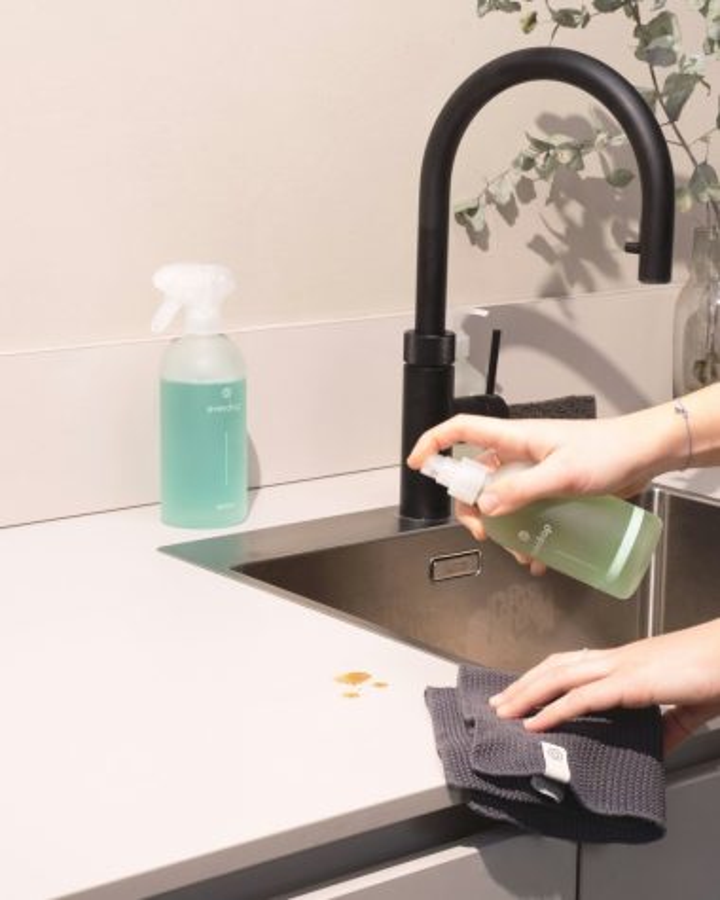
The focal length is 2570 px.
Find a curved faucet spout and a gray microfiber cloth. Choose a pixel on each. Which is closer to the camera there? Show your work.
Curved faucet spout: pixel (434, 230), depth ≈ 225.9 cm
Gray microfiber cloth: pixel (544, 785), depth ≈ 173.1 cm
Depths: 173.1 < 225.9
Closer to the camera: gray microfiber cloth
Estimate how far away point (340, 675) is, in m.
1.898
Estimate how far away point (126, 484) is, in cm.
230.6
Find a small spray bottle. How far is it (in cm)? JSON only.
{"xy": [201, 402], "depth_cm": 223.1}
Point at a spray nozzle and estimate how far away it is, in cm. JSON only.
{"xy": [192, 296], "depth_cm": 220.6}
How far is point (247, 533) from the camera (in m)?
2.252
